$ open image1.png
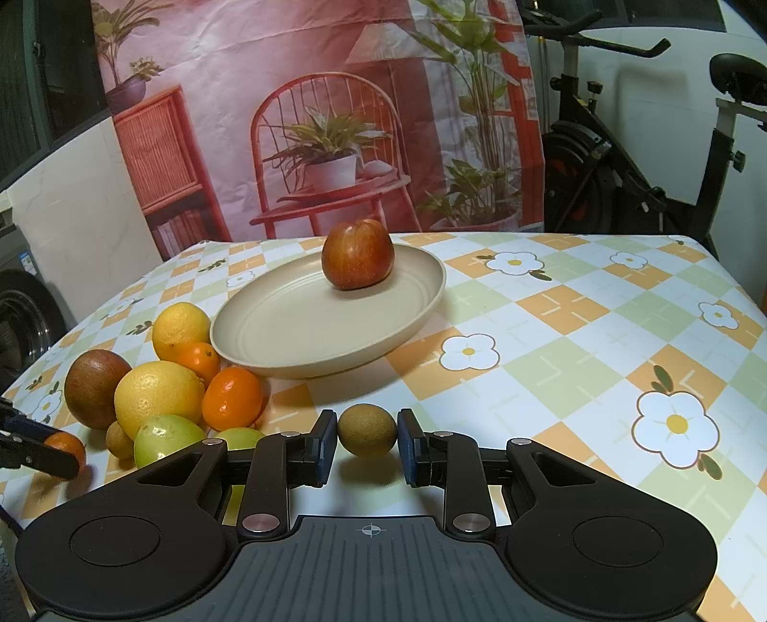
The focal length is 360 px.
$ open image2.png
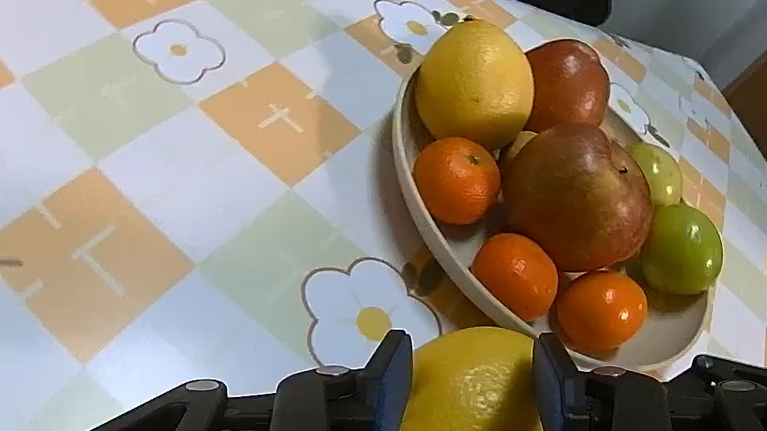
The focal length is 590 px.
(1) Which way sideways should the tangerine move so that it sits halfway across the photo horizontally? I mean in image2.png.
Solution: left
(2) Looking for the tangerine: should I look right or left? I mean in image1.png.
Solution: left
